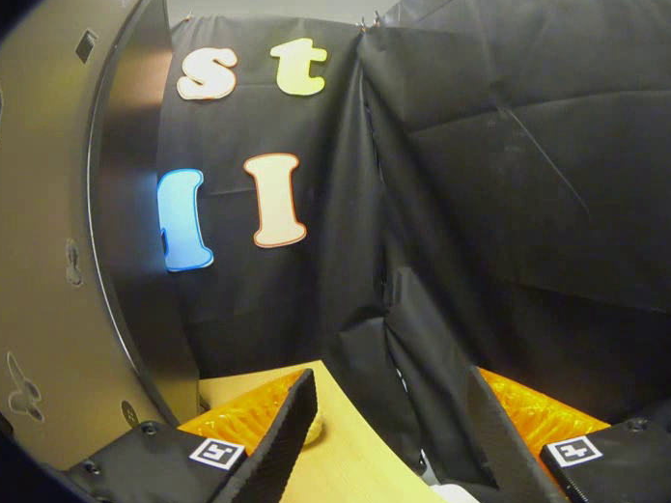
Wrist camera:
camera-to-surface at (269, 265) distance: 946 millimeters
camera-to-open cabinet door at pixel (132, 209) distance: 387 millimeters
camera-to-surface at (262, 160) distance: 895 millimeters
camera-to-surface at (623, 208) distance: 299 millimeters
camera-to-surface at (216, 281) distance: 862 millimeters
